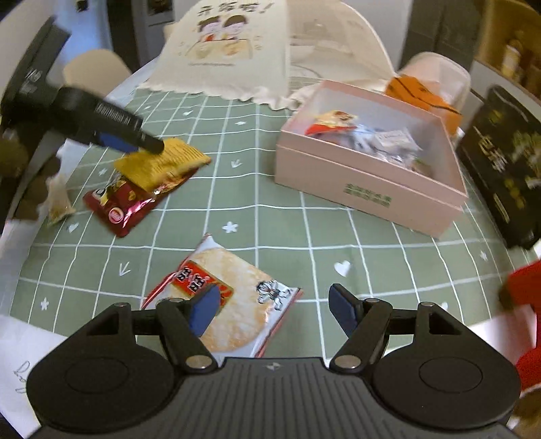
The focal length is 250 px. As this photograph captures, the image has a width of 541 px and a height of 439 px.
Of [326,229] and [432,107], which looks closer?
[326,229]

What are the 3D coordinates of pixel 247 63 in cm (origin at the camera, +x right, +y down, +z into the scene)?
(-4.8, -31.2, 40.4)

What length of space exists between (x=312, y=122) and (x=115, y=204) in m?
0.28

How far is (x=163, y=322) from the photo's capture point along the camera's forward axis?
7.4 centimetres

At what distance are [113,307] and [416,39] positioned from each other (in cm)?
217.7

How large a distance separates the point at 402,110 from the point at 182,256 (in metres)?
0.36

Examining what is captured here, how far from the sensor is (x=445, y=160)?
254 mm

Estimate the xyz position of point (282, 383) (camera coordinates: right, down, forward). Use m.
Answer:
(0.002, 0.035, 0.049)

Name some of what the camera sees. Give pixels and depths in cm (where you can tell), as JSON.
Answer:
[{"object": "cream food cover", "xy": [230, 51], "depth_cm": 40.7}, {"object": "rice cracker packet", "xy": [233, 280], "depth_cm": 18.1}, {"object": "orange bag", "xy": [419, 91], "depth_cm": 35.9}, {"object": "open pink box", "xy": [369, 189], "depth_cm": 23.1}, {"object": "small clear packet", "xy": [57, 203]}, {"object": "black box", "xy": [500, 159]}]

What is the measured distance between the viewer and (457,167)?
0.21 meters

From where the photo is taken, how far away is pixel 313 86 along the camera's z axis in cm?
42.2

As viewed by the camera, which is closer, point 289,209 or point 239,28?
point 289,209

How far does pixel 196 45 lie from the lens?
422 mm

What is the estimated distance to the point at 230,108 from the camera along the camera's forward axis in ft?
1.29

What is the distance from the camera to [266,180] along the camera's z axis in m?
0.28

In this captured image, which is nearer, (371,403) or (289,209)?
(371,403)

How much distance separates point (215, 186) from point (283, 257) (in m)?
0.12

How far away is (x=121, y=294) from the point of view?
0.18 metres
